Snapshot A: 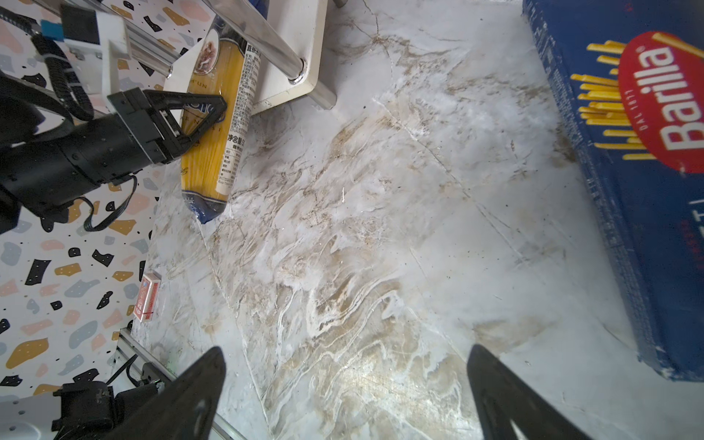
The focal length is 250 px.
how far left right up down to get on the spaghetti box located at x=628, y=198 0.162 m right, 0.033 m up
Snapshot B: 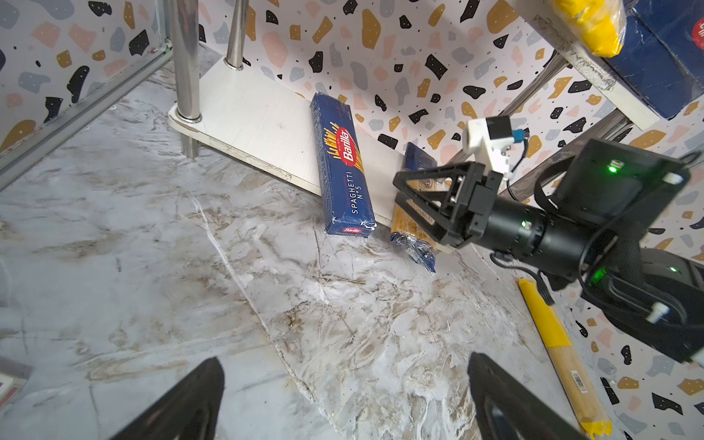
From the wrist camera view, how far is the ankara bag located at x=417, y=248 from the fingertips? 0.312 m
